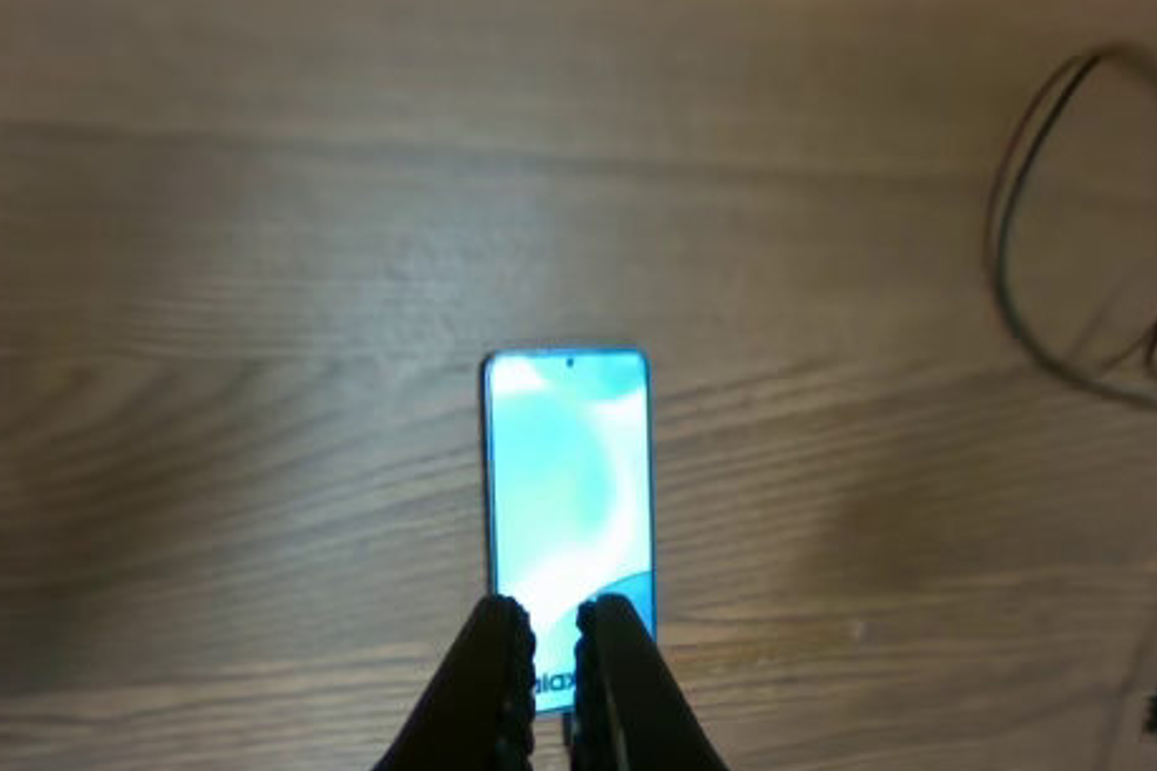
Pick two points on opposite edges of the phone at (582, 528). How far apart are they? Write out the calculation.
Physical size: about 7.5 cm
Opposite edges: (491, 532), (653, 526)
Size in pixels = sqrt((653 - 491)^2 + (532 - 526)^2) = 162 px
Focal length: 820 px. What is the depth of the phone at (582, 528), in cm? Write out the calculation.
Depth = focal length * physical size / size in pixels = 820 * 7.5 / 162 = 38.0 cm
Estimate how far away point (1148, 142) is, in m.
0.481
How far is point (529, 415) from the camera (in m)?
0.352
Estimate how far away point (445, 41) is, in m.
0.347
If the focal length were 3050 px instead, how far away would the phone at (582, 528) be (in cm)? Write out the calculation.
Depth = focal length * physical size / size in pixels = 3050 * 7.5 / 162 = 141.2 cm
